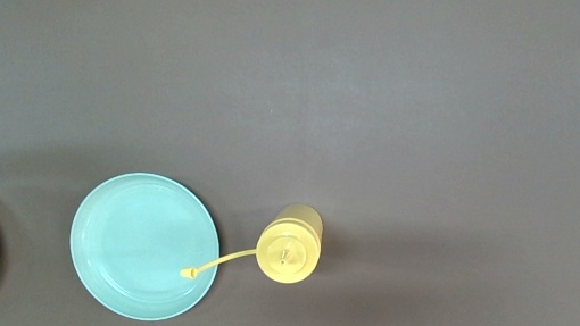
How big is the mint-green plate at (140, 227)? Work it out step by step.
True size ≈ 19.6 cm
Opposite edges: (71, 246), (218, 246)
Size in pixels = 218 - 71 = 147 px
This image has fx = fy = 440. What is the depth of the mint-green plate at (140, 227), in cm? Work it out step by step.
Distance from the camera = focal length · true size / size in pixels = 440 · 19.6 / 147 = 58.7 cm
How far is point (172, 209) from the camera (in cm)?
58.5
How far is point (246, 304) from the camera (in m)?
0.612
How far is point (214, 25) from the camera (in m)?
0.556
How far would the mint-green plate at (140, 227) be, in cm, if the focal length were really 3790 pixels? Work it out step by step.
Distance from the camera = focal length · true size / size in pixels = 3790 · 19.6 / 147 = 505.3 cm
